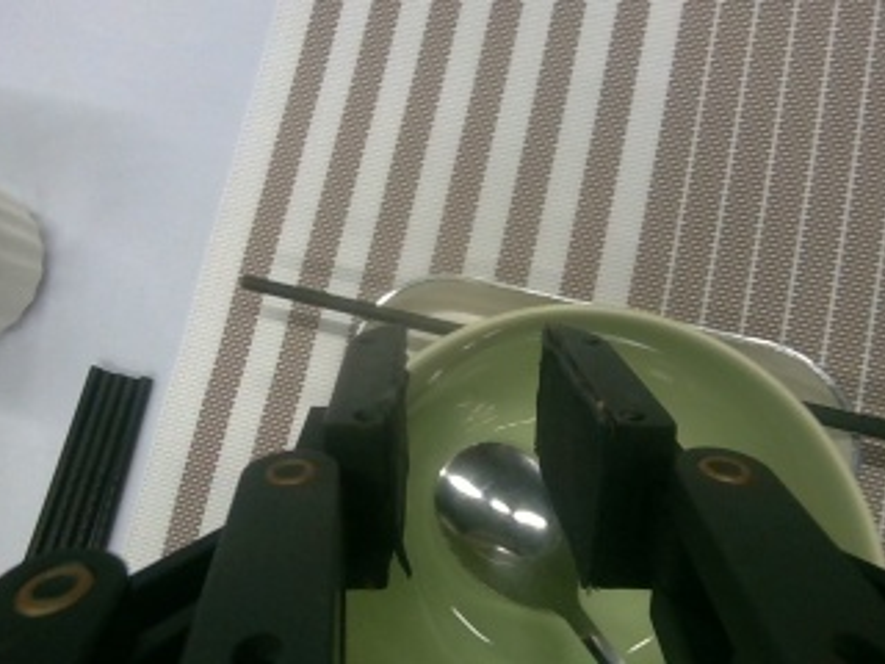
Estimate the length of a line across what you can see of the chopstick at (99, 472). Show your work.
Physical span ≈ 2.3 cm
Endpoints: (61, 459), (121, 480)
Span in pixels = √((121 - 61)² + (480 - 459)²) = 64 px
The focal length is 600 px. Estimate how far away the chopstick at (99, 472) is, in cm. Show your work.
Depth = focal length · physical span / span in pixels = 600 · 2.3 / 64 = 21.6 cm
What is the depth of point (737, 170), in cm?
20.3
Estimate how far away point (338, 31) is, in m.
0.227
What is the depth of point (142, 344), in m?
0.219
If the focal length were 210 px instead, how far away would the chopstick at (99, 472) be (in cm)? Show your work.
Depth = focal length · physical span / span in pixels = 210 · 2.3 / 64 = 7.5 cm
